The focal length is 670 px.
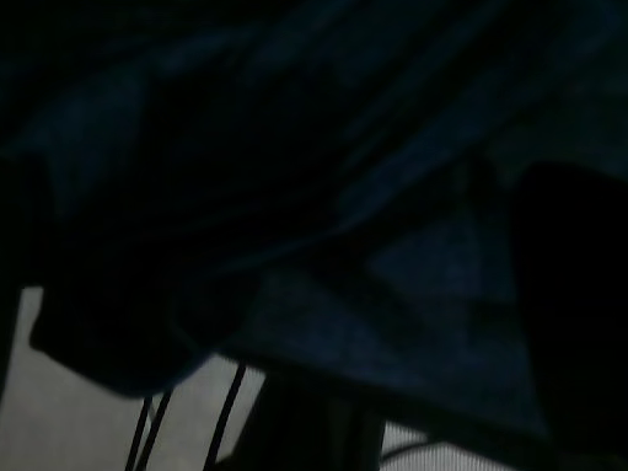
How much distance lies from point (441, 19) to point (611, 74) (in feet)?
0.108

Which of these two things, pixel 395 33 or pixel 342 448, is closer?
pixel 395 33

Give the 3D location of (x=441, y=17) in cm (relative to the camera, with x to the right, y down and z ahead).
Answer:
(2.4, -4.1, 13.1)

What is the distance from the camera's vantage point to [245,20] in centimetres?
13.7

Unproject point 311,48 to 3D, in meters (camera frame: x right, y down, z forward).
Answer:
(-0.001, -0.037, 0.135)

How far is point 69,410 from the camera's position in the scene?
1.156 metres

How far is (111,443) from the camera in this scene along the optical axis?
117.5 centimetres

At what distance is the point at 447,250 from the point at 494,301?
15mm

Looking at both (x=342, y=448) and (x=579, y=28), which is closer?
(x=579, y=28)

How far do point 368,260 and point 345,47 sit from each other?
0.045 m

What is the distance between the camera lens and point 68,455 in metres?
1.201

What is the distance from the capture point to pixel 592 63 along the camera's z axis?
13.1 cm

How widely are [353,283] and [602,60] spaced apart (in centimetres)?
6.5

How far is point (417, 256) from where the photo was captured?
5.80 inches

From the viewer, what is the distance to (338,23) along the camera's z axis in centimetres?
13.3

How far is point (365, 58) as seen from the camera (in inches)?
5.30

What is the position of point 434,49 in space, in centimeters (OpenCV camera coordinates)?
(2.2, -3.5, 13.0)

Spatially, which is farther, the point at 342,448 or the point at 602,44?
the point at 342,448

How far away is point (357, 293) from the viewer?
152 mm

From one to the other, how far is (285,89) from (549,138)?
53 mm

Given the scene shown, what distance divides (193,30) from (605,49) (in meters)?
0.079
